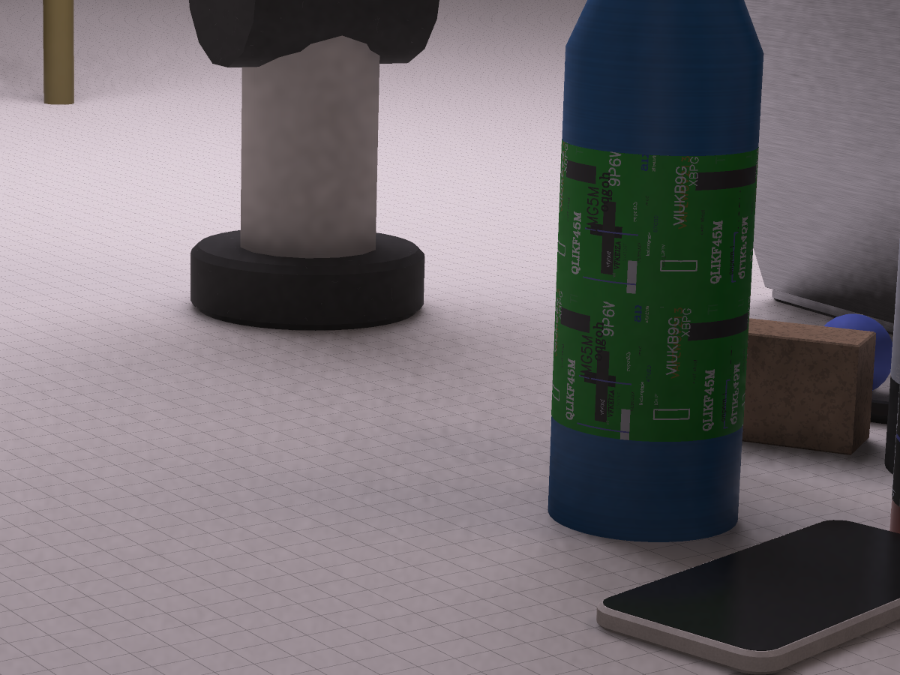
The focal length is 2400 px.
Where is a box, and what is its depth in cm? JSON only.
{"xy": [808, 386], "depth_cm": 106.0}
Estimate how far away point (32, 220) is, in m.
1.595
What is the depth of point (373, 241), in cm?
132.2
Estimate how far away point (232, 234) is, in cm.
136.2
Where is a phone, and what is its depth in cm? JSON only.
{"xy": [769, 599], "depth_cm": 83.3}
